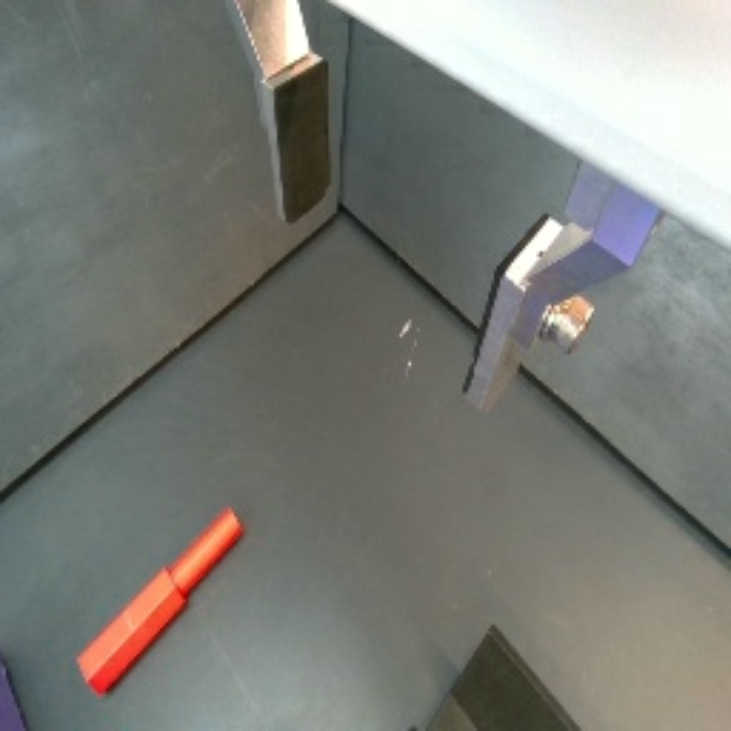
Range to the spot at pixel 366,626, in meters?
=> ~0.271 m
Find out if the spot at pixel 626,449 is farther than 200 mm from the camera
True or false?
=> true
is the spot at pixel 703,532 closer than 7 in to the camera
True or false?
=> false
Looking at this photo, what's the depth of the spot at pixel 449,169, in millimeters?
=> ~368 mm
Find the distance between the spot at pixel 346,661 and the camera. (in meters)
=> ~0.262 m
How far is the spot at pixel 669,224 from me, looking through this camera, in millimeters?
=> ~281 mm
